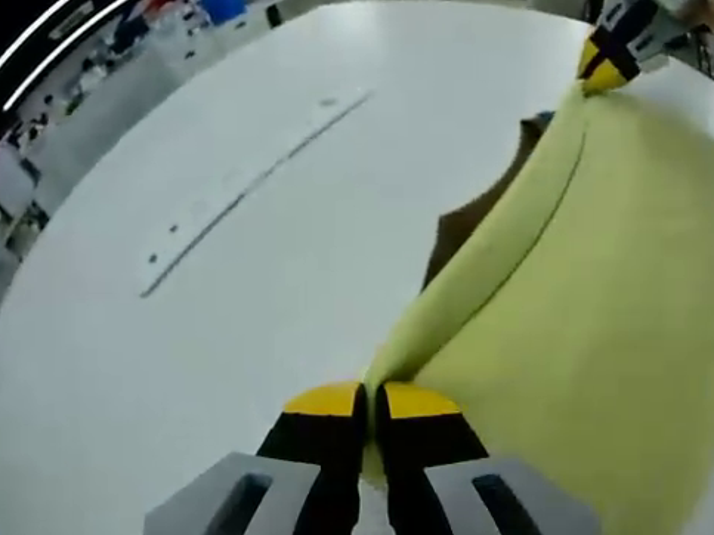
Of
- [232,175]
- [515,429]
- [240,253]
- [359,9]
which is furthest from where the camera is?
[359,9]

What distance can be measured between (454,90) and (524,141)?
0.10 meters

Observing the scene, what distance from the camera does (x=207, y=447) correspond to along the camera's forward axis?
0.462 feet

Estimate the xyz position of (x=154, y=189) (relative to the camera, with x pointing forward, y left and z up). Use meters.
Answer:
(0.314, 0.246, 0.089)

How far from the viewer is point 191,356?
17.5 centimetres

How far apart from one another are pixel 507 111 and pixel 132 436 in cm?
38.3

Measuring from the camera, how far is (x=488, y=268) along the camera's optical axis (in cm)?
14.2

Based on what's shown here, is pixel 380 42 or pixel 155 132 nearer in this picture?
pixel 380 42

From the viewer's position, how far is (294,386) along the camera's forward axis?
0.15 meters

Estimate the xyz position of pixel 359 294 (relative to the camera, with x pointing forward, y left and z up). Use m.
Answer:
(0.168, -0.002, -0.015)

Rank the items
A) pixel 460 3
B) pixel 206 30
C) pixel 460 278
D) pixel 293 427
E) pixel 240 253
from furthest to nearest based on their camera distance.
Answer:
1. pixel 206 30
2. pixel 460 3
3. pixel 240 253
4. pixel 460 278
5. pixel 293 427

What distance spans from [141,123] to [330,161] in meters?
0.61

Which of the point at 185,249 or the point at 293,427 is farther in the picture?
the point at 185,249

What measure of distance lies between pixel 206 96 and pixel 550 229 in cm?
56.3

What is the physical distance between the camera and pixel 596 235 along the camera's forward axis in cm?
13.8

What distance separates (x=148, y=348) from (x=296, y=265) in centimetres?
13.2

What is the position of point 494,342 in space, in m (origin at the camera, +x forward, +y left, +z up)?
(0.128, -0.061, -0.034)

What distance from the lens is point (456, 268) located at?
0.14 meters

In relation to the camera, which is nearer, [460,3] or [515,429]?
[515,429]

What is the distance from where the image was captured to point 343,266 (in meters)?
0.18

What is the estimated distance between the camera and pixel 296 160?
25.2 cm

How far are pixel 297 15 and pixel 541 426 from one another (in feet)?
11.09

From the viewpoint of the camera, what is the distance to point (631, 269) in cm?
12.0
